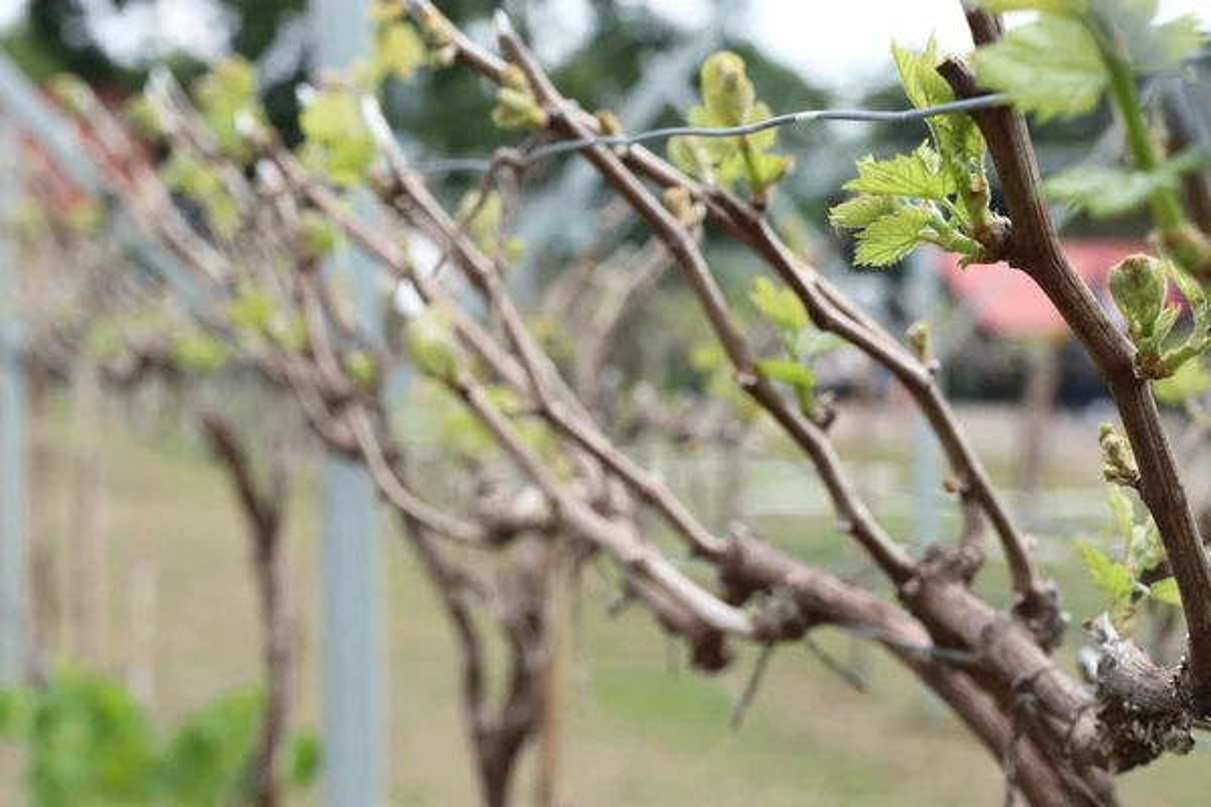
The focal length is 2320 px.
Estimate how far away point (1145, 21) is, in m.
0.626
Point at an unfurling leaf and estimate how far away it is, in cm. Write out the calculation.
Location: (725, 116)
Endpoints: (713, 55), (755, 198)
Size in pixels = sqrt((755 - 713)^2 + (198 - 55)^2) = 149 px
True size ≈ 6.2 cm
Depth = focal length * true size / size in pixels = 2320 * 6.2 / 149 = 96.5 cm
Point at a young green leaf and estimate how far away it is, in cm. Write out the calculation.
Location: (1046, 67)
Endpoints: (973, 57), (1105, 75)
Size in pixels = sqrt((1105 - 973)^2 + (75 - 57)^2) = 133 px
True size ≈ 3.6 cm
Depth = focal length * true size / size in pixels = 2320 * 3.6 / 133 = 62.8 cm
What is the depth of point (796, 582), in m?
1.166
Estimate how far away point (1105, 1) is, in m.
0.627
